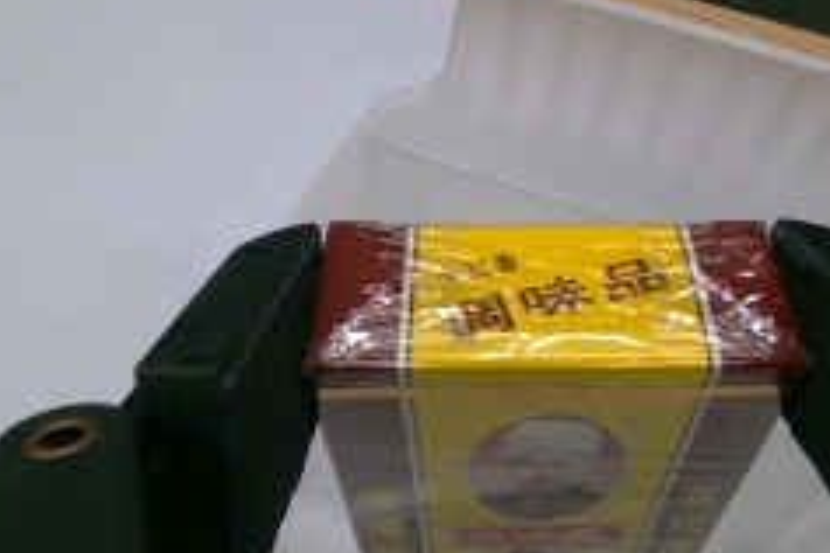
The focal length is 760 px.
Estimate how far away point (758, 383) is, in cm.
8.4
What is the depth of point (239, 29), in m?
0.318
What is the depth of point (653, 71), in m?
0.206
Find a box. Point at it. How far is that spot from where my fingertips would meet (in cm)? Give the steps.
Where the fingertips would meet: pixel (542, 264), depth ≈ 11.2 cm
Box: pixel (551, 362), depth ≈ 8.2 cm
Forward = object depth - fingertip depth = 8.2 - 11.2 = -3.0 cm
Right of the fingertips ≈ -0.1 cm
Down from the fingertips ≈ 0.9 cm
Total distance = √(forward² + right² + down²) = √((-3.0)² + (-0.1)² + 0.9²) = 3.1 cm
